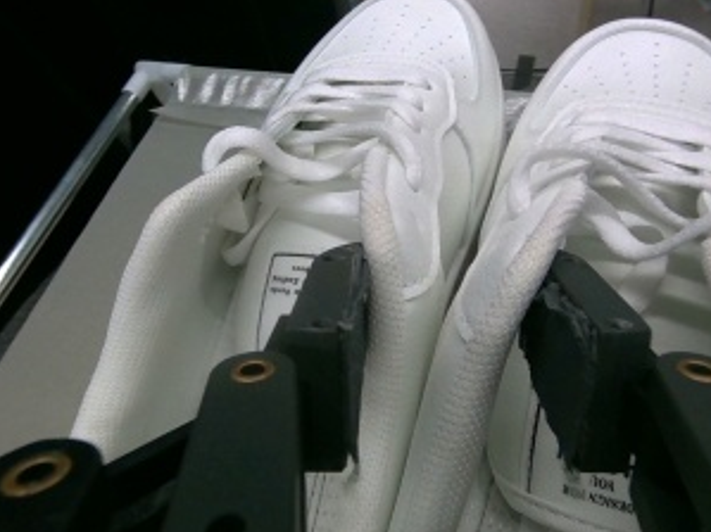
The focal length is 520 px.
Query: which is deeper point (241, 93) or point (5, 395)
Result: Point (241, 93).
Query: Looking at this photo, what's the depth of point (184, 150)?
Result: 29.6 centimeters.
Query: What distance separates point (122, 252) from the camera?
Result: 27.3 centimeters.
